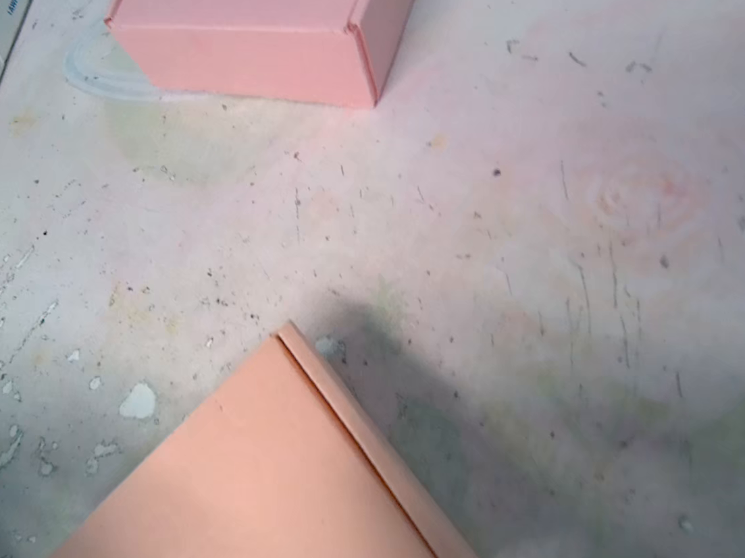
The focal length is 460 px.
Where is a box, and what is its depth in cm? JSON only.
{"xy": [250, 8], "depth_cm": 21.5}
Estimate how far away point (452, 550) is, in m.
0.133
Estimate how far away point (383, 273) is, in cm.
20.7
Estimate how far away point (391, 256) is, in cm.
20.8
